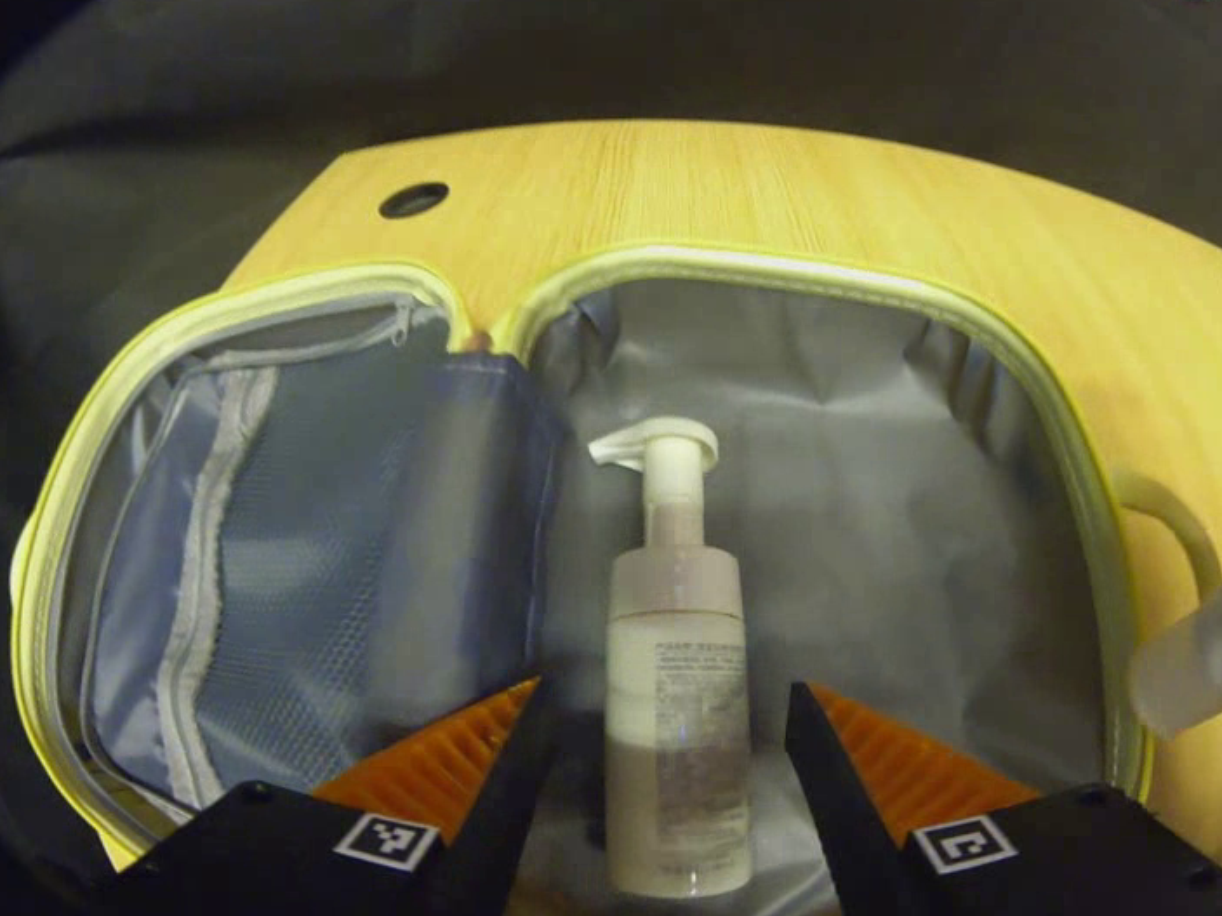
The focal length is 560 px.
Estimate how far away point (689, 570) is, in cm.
15.4
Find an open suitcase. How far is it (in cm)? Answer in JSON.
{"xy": [779, 409], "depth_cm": 25.0}
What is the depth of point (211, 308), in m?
0.20
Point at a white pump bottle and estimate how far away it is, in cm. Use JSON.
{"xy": [677, 704], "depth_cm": 13.5}
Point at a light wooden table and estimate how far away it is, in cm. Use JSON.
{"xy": [883, 209], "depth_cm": 36.1}
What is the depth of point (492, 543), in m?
0.16
